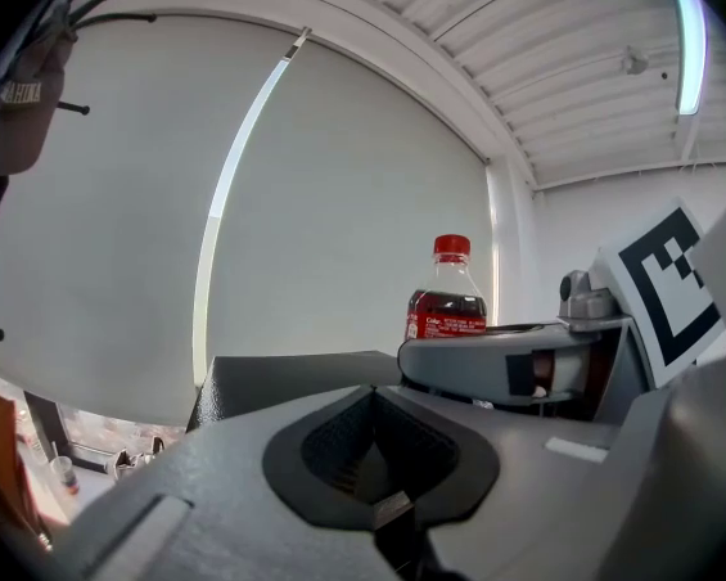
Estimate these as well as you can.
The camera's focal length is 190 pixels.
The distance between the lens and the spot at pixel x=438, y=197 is 101.5 centimeters.
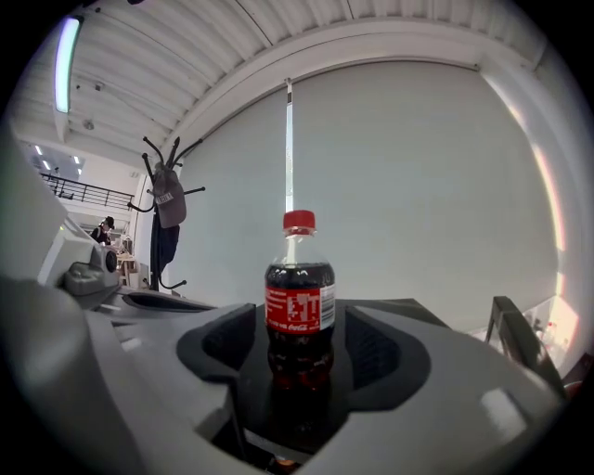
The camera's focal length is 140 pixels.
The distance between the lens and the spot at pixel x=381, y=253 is 50.7 centimeters.
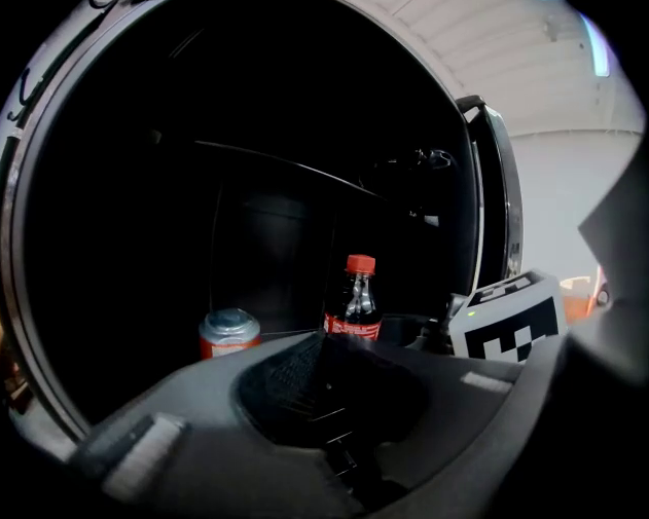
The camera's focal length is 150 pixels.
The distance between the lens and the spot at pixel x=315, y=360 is 8.9 centimeters.
